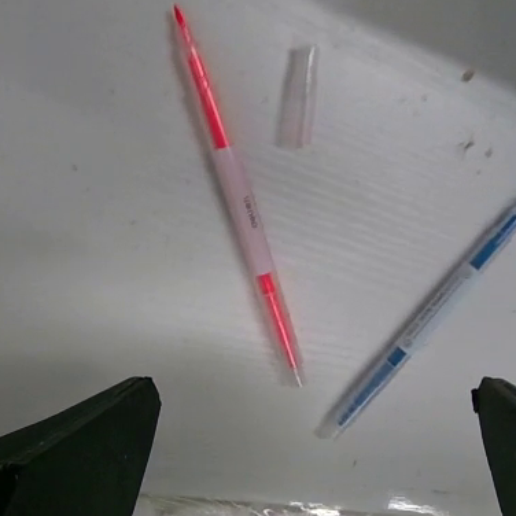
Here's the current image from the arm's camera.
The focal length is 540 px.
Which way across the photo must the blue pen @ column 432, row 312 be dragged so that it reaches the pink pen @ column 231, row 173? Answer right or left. left
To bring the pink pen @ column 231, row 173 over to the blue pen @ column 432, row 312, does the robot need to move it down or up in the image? down
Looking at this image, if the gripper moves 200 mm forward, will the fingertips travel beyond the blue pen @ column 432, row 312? yes
